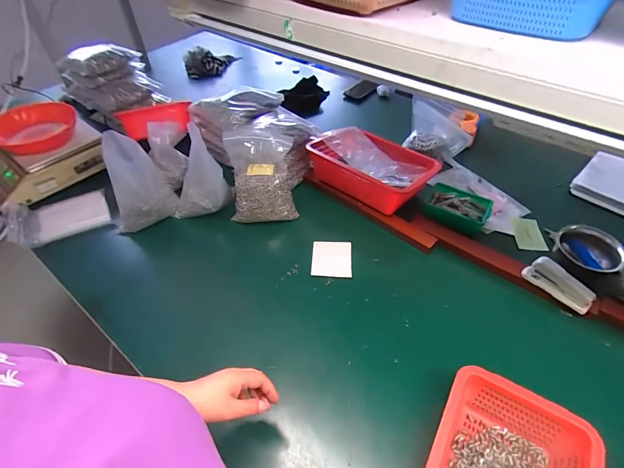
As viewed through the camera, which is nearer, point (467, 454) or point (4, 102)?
point (467, 454)

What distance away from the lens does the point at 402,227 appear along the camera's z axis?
877mm

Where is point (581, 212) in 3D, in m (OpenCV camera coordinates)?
(0.715, -0.058, 0.923)

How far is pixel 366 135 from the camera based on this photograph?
107.1 cm

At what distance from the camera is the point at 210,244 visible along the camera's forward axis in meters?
0.957

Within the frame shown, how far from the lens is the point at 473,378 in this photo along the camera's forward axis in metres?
0.550

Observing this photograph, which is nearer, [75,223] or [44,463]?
[44,463]

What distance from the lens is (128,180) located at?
2.845 feet

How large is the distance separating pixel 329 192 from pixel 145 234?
0.529 metres

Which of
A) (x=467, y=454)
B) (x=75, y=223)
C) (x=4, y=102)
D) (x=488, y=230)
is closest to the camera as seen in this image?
(x=467, y=454)

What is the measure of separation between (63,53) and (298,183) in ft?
4.092

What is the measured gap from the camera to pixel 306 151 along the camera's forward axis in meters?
1.004

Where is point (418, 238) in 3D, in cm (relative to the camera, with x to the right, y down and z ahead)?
(26.0, 1.0, 84.7)

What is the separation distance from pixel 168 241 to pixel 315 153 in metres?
0.480

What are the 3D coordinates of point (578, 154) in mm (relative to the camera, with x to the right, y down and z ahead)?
(748, -224, 978)

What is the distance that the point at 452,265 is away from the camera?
0.803 meters

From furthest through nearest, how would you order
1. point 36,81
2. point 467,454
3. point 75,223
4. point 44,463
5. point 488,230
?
point 36,81 → point 75,223 → point 488,230 → point 467,454 → point 44,463

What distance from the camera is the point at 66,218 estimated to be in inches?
38.60

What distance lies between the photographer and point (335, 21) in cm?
57.7

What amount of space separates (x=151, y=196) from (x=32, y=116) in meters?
0.583

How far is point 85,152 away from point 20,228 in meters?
0.291

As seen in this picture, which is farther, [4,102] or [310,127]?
[4,102]

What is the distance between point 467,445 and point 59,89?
201.7 centimetres
